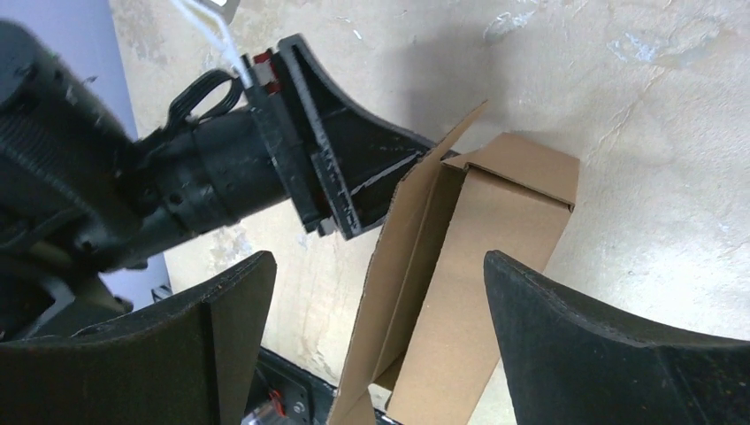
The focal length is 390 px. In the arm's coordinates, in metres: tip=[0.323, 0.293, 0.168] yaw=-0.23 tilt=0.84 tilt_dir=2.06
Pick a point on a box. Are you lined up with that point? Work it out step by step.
Box: at (483, 201)
Going straight down, the gripper lands at: (445, 222)
Offset right in the picture ≈ 0.017 m
Offset up in the picture ≈ 0.013 m
Picture right, in the arm's axes = (cos(yaw), sin(yaw)) = (cos(-0.23), sin(-0.23)) = (0.974, -0.228)
Picture up, in the arm's axes = (-sin(yaw), cos(yaw)) = (0.228, 0.974)
Move = offset right × picture right + offset up × picture up = 0.017 × (0.974, -0.228) + 0.013 × (0.228, 0.974) = (0.020, 0.009) m
Goal = tip + move = (0.323, 0.293) + (0.020, 0.009) = (0.343, 0.302) m
Distance to move = √(0.020² + 0.009²) = 0.022 m
Lined up (within 0.02 m)? 0.022 ≥ 0.02, so no
